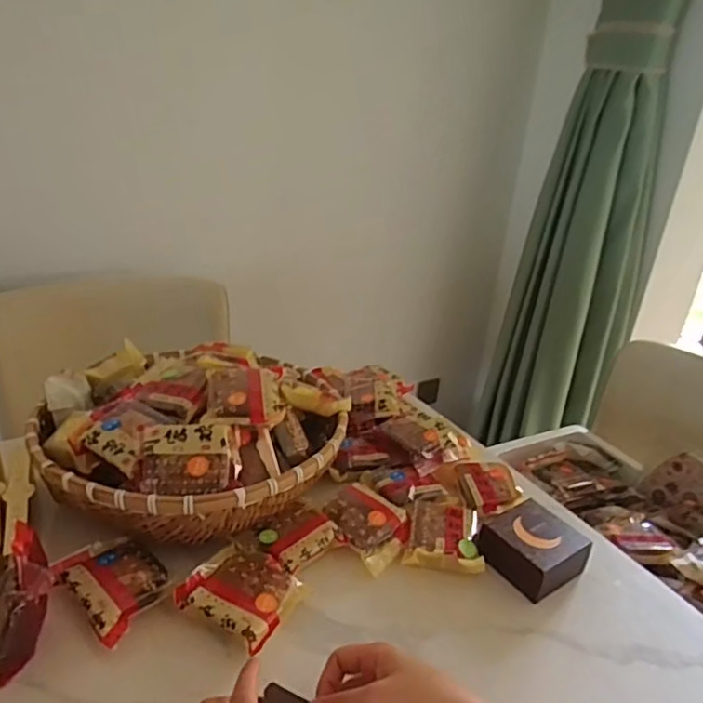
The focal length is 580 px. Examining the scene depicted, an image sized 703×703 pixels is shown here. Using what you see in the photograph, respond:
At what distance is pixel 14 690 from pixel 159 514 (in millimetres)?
174

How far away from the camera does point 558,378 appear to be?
1.450 metres

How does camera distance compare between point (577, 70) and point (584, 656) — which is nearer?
point (584, 656)

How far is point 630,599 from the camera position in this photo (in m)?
0.619

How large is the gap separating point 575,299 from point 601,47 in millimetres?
574

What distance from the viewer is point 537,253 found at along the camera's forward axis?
1.472 meters

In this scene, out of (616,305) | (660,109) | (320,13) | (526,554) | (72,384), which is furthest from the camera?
(320,13)

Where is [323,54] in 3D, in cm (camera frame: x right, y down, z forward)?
(-8.8, -91.9, 180.4)

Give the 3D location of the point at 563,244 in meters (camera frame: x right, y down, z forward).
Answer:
(0.505, -0.255, 1.386)

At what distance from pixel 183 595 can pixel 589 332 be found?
1187 mm

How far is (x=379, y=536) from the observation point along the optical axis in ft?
2.095

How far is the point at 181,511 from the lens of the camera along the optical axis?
0.554 m

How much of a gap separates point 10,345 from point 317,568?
0.660 metres

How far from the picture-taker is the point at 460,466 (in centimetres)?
75.1

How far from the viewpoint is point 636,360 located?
1082 millimetres

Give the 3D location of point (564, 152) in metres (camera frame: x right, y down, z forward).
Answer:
(0.509, -0.476, 1.390)

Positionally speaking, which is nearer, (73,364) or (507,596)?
(507,596)

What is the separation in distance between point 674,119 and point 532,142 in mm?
395

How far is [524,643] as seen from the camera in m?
0.563

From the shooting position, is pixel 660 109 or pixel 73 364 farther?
pixel 660 109

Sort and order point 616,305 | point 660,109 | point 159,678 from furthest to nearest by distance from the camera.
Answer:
point 616,305 → point 660,109 → point 159,678

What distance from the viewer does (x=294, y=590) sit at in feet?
1.858

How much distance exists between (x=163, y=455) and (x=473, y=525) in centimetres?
34.6
